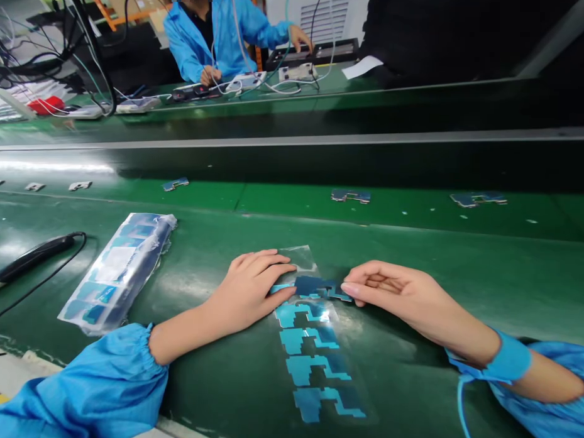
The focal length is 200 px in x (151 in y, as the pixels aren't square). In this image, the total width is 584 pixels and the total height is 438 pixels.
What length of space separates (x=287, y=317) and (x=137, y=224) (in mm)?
332

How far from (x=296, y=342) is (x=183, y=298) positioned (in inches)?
6.97

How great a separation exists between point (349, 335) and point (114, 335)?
0.978ft

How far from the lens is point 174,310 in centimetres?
26.2

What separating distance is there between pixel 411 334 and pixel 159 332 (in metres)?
0.309

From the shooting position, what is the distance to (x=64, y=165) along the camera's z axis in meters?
0.513

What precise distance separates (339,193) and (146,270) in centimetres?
41.5

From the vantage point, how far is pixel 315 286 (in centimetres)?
25.9

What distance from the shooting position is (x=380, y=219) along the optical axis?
40.9 centimetres

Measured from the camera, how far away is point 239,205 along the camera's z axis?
16.20 inches

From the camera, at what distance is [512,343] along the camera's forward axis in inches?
9.61

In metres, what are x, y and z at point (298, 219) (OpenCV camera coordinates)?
(0.005, 0.003, 0.387)

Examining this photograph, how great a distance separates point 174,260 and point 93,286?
0.435ft

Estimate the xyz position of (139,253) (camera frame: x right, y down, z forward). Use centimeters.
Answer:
(-25.6, 7.9, 28.0)

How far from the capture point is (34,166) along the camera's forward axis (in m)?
0.500

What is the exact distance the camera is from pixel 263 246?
344 millimetres

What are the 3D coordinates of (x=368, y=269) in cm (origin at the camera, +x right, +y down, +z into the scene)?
(8.3, 7.9, 26.9)

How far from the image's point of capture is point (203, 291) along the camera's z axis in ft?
0.938
